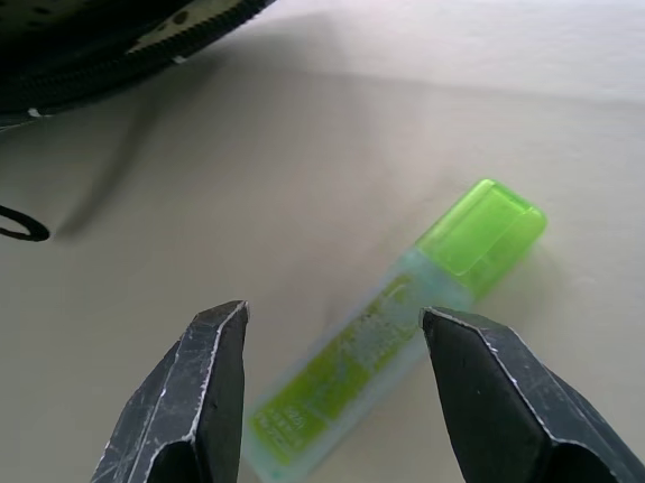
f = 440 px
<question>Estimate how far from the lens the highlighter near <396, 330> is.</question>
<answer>approx. 4.9 in</answer>
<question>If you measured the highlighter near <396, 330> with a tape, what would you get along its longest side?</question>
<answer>approx. 4.3 in</answer>
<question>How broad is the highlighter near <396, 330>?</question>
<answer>approx. 0.9 in</answer>
